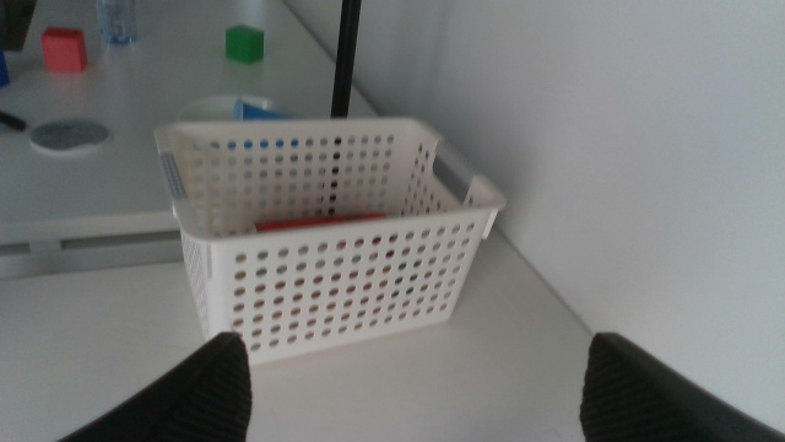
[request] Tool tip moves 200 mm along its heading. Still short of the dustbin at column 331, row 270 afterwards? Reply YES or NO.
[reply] YES
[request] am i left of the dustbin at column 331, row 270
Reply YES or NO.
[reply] NO
